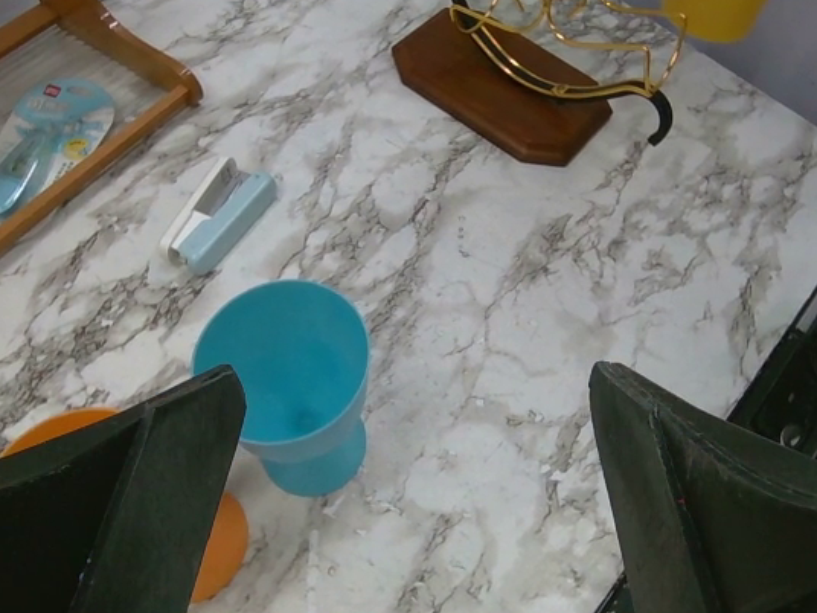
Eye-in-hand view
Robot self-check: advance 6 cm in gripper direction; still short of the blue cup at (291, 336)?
yes
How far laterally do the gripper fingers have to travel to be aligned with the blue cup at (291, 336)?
left by 7.4 cm
